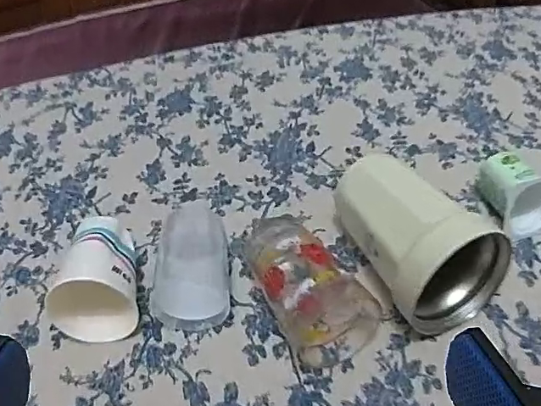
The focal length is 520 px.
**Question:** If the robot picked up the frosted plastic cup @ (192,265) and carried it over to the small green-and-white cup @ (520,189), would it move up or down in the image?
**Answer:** Up

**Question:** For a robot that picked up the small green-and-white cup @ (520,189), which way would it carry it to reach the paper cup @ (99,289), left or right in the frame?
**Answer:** Left

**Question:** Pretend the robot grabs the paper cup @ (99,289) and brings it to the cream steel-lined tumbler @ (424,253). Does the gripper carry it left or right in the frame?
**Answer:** Right

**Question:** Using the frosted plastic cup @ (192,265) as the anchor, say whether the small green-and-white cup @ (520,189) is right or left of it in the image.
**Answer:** Right

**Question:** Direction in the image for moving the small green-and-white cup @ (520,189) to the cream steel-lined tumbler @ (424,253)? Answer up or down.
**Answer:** Down

